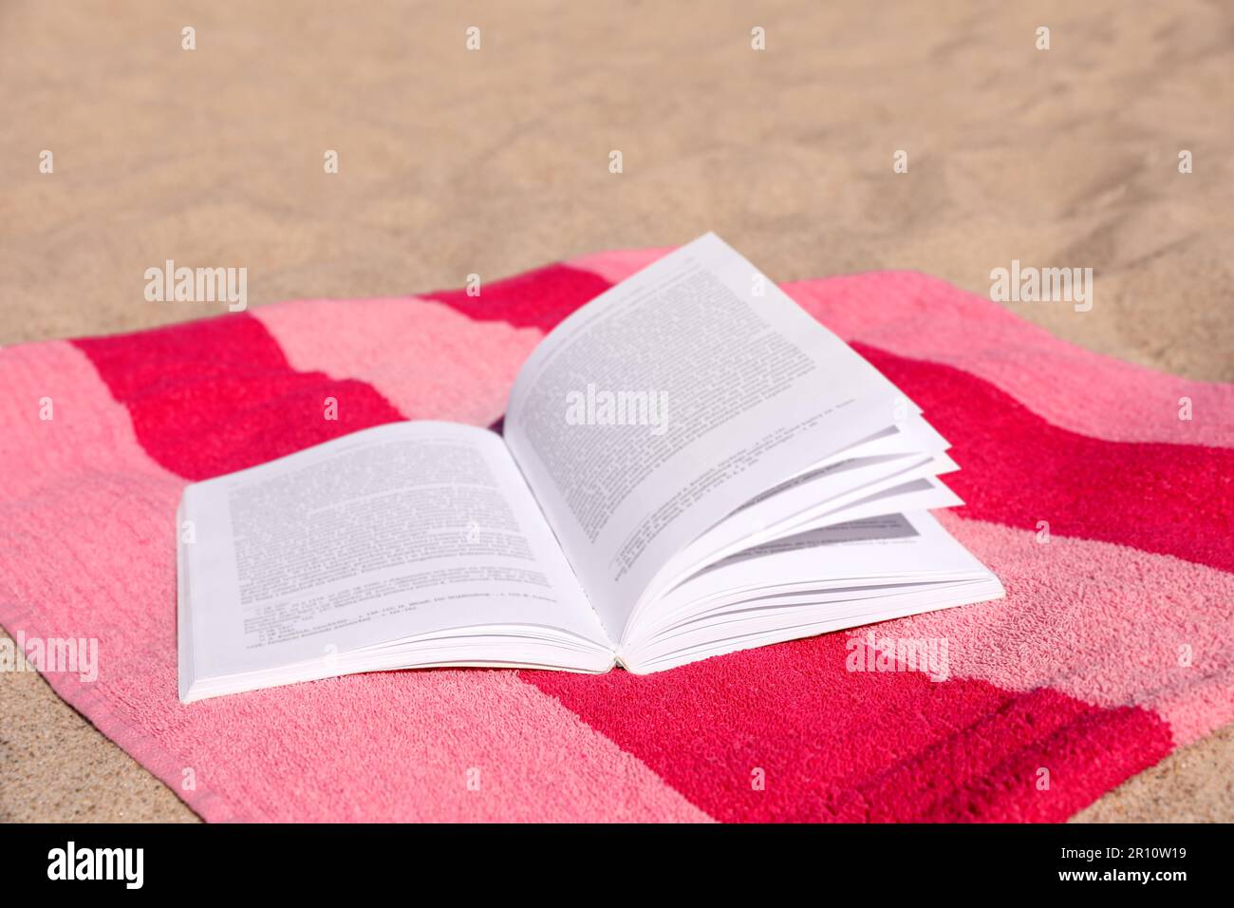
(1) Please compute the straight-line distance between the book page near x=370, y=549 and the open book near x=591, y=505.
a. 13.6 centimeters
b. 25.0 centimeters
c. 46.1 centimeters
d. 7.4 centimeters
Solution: d. 7.4 centimeters
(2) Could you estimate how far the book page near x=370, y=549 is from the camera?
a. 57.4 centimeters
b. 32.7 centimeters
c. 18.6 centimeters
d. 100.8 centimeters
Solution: a. 57.4 centimeters
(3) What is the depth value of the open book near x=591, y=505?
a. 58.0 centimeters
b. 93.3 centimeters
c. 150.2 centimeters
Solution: a. 58.0 centimeters
